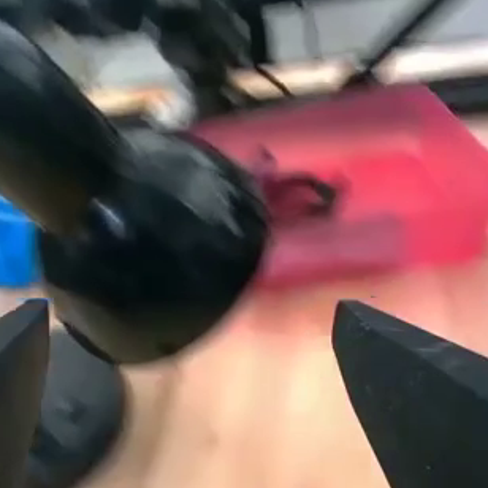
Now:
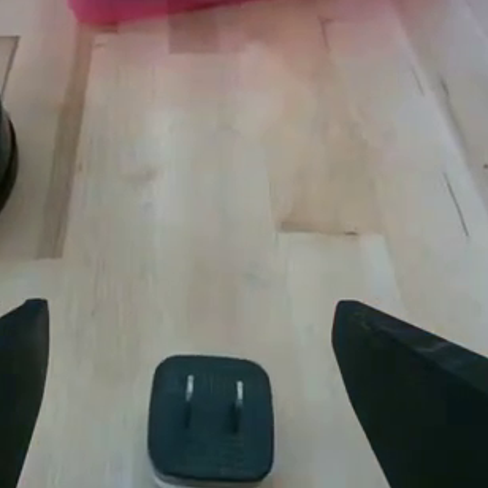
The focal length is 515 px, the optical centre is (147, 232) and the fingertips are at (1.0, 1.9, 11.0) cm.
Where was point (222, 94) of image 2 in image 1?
[281, 373]
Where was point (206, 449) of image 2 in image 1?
out of view
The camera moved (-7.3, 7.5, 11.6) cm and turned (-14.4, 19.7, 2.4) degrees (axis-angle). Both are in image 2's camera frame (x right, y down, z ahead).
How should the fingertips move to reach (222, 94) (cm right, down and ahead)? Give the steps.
Match in image 1: (281, 373)
Lens distortion: small
Without the rotation = (281, 373) rotated by (14.4, -19.7, -2.4) degrees = (101, 235)
Parallax in y = 235 - 94 = 141 px
Pixels from centre = 235 - 232 = 3 px
Depth = (focal length * move down - pixels from centre * move ahead) / parallax = (515 * 7.5 - 3 * 11.6) / 141 = (3862.5 - 34.8) / 141 = 3827.7 / 141 = 27.1 cm
Right of the camera = (x - centre x) * depth / focal length = (222 - 147) * 27.1 / 515 = 3.9 cm
Down from the camera = (y - centre y) * depth / focal length = (94 - 232) * 27.1 / 515 = -7.3 cm
Offset = (right, down, depth) - fingertips = (3.9, -7.3, 27.1) - (1.0, 1.9, 11.0) = (2.9, -9.2, 16.1) cm
If I closed now, would that point be between the fingertips? no
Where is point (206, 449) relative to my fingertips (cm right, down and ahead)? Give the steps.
Match in image 1: out of view, so can't triangulate
Depth by eye ≈ 13.2 cm
Right of the camera = (x - centre x) * depth / focal length = (206 - 147) * 13.2 / 515 = 1.5 cm
Down from the camera = (y - centre y) * depth / focal length = (449 - 232) * 13.2 / 515 = 5.6 cm
Offset = (right, down, depth) - fingertips = (1.5, 5.6, 13.2) - (1.0, 1.9, 11.0) = (0.5, 3.7, 2.2) cm
If I closed now, would that point be between the fingertips? no
